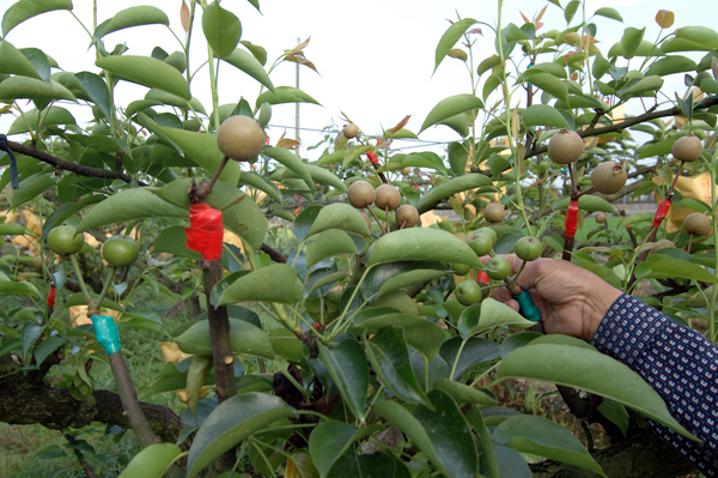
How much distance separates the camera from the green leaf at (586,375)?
40 cm.
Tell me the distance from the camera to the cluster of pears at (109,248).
51 cm.
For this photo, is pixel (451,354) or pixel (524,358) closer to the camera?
Pixel (524,358).
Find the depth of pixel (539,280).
68 cm.
